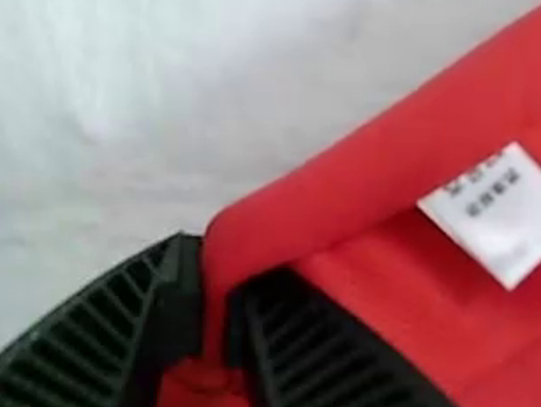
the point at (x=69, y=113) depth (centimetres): 15.3
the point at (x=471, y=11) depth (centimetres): 14.1
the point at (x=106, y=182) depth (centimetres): 15.3
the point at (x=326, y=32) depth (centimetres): 14.5
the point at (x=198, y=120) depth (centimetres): 15.0
